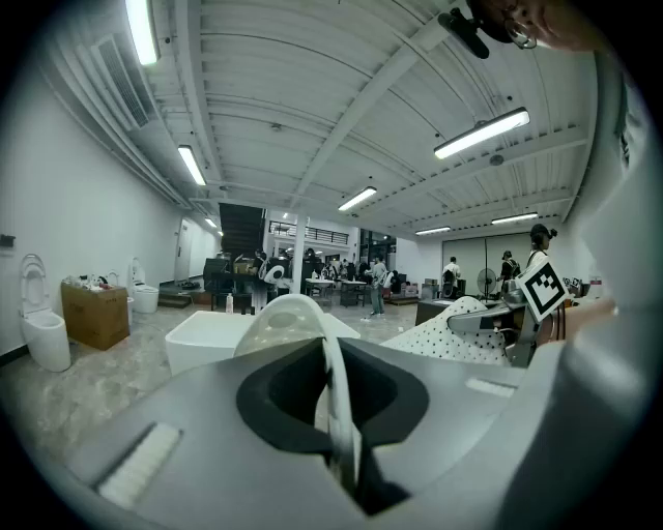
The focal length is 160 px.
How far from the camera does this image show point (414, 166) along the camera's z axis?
2.223m

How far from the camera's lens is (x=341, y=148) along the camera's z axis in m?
2.077

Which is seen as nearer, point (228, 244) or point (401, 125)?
point (401, 125)

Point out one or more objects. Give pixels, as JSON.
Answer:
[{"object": "bathtub", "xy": [212, 336]}]

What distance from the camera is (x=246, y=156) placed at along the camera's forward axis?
2229 mm

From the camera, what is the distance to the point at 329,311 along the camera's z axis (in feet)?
13.731

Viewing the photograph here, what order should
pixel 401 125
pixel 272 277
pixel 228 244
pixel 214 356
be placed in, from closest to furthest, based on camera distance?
1. pixel 214 356
2. pixel 401 125
3. pixel 272 277
4. pixel 228 244

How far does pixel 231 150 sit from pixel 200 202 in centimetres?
256.5

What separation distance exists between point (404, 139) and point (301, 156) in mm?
1614

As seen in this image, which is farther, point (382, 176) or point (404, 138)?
point (382, 176)

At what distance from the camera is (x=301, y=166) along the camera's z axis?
8.433 ft

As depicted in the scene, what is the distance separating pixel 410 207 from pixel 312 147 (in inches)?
121.34

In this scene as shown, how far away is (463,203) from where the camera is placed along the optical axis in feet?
9.907

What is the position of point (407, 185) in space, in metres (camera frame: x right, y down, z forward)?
(1.656, -1.610, 2.875)

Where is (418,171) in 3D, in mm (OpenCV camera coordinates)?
(1601, -1637, 2340)

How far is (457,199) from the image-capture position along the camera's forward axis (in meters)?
2.918

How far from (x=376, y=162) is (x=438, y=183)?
124.1 cm

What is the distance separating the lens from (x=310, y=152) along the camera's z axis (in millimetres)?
2206
